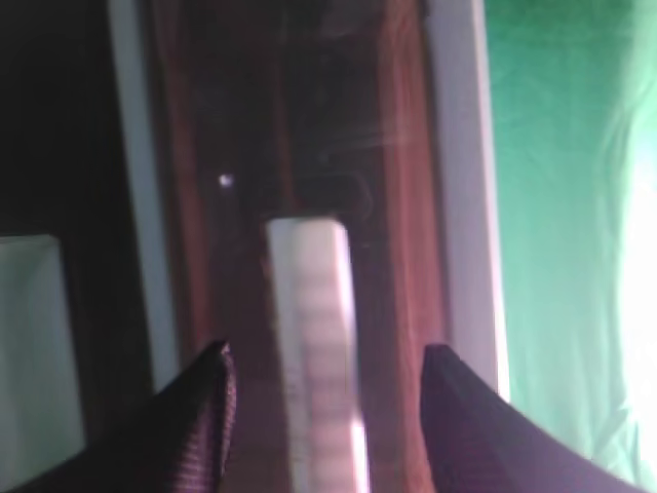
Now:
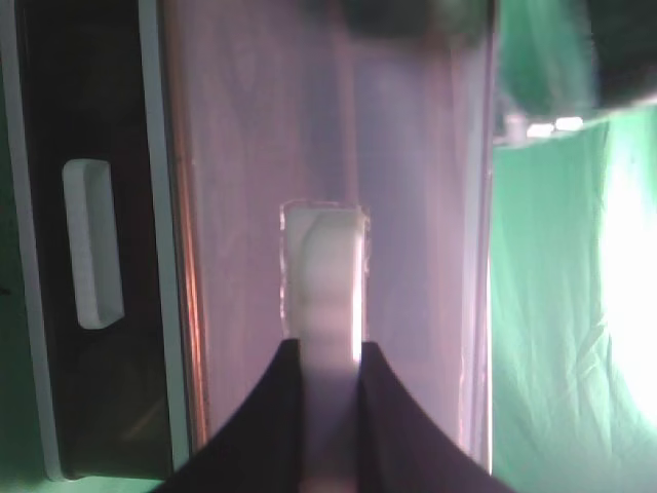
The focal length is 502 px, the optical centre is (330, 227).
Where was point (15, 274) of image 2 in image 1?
out of view
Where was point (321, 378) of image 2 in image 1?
moved
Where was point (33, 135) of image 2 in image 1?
out of view
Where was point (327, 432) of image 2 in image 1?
moved
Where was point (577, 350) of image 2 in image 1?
[591, 441]
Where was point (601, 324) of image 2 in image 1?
[623, 407]
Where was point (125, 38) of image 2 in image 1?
out of view
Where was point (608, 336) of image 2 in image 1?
[634, 424]
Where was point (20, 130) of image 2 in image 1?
out of view
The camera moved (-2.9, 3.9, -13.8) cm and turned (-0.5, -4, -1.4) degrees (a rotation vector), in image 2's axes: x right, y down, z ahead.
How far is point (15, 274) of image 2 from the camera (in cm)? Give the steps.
Same point in image 1: out of view, so can't triangulate
Depth by eye ≈ 31.6 cm
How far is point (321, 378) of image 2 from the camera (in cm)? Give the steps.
Same point in image 1: it moved, so can't triangulate
Depth by eye ≈ 10.1 cm
